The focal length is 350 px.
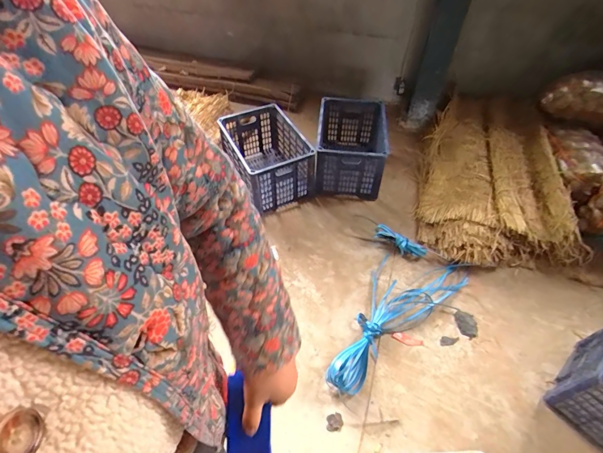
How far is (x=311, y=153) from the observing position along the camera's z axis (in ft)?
5.467

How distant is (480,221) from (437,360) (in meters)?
0.721

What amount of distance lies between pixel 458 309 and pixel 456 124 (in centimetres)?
113.9

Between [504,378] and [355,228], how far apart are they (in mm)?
871

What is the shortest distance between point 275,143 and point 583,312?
5.588 ft

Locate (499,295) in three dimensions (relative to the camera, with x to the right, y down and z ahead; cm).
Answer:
(89.2, 31.0, 156.2)

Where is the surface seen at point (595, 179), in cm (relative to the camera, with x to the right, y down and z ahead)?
(150.5, -24.3, 177.7)

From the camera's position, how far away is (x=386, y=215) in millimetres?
1838

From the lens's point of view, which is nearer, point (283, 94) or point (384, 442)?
point (384, 442)

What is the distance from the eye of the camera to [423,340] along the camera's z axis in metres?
1.404

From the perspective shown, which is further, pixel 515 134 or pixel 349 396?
pixel 515 134

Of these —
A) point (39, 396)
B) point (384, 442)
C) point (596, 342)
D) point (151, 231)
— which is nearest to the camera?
point (39, 396)

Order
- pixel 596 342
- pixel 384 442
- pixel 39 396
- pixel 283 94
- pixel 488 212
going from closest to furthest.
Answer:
pixel 39 396 < pixel 384 442 < pixel 596 342 < pixel 488 212 < pixel 283 94

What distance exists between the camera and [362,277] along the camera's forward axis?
1.566 metres

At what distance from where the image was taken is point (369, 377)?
4.286 feet

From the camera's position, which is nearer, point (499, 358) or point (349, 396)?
point (349, 396)

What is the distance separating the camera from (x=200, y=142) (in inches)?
13.01

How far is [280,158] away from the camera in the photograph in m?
2.068

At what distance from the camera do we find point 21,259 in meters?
0.129

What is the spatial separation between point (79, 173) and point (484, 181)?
205.6 cm

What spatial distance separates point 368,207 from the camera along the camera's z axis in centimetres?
185.0

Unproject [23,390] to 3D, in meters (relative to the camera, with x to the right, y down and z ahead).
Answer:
(-0.115, 0.067, 0.143)

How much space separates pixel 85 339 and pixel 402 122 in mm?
2402
